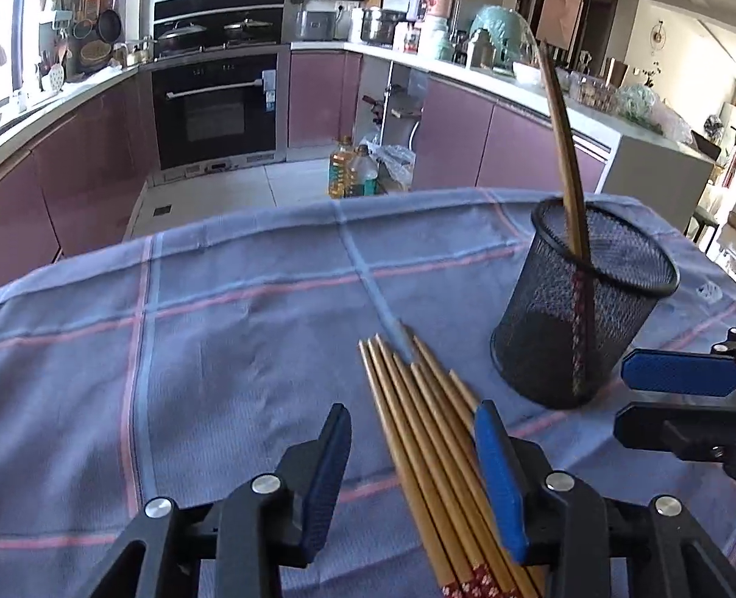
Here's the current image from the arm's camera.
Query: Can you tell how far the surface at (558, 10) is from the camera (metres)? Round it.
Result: Its depth is about 2.51 metres.
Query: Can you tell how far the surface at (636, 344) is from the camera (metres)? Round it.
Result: Its depth is about 0.24 metres.
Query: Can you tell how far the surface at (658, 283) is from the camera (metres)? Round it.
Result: Its depth is about 0.16 metres.
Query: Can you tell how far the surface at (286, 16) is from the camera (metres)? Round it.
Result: Its depth is about 1.97 metres.
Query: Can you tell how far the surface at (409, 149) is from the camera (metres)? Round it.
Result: Its depth is about 1.60 metres.
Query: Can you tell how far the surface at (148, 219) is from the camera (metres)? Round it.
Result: Its depth is about 1.74 metres.
